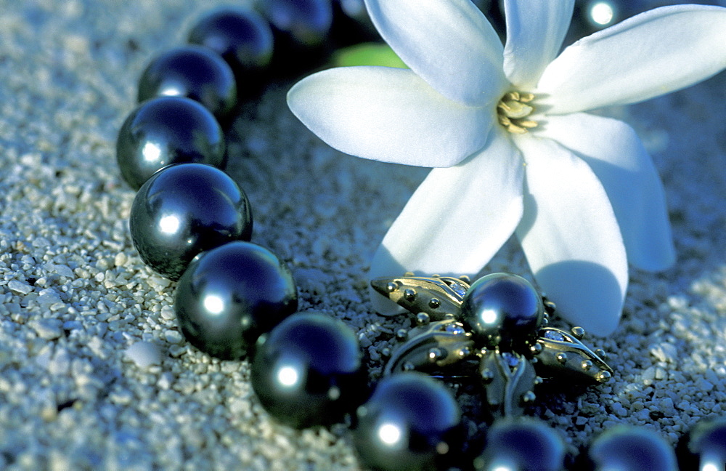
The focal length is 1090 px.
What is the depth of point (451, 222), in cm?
13.0
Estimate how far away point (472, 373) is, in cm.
12.1
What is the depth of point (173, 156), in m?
0.135
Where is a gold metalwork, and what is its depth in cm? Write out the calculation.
Pixel: (425, 294)
Edge pixels: (371, 286), (463, 298)
Span in the image = √((463 − 371)² + (298 − 286)²) = 93 px
Actual span ≈ 1.1 cm
Depth = focal length × actual span ÷ span in the image = 1090 × 1.1 ÷ 93 = 12.9 cm
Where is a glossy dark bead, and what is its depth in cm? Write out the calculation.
Pixel: (187, 216)
Edge pixels: (133, 242), (241, 190)
Span in the image = √((241 − 133)² + (242 − 190)²) = 120 px
Actual span ≈ 1.4 cm
Depth = focal length × actual span ÷ span in the image = 1090 × 1.4 ÷ 120 = 12.7 cm
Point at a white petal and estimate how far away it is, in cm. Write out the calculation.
Pixel: (388, 116)
Edge pixels: (287, 93), (485, 138)
Span in the image = √((485 − 287)² + (138 − 93)²) = 203 px
Actual span ≈ 2.4 cm
Depth = focal length × actual span ÷ span in the image = 1090 × 2.4 ÷ 203 = 12.9 cm
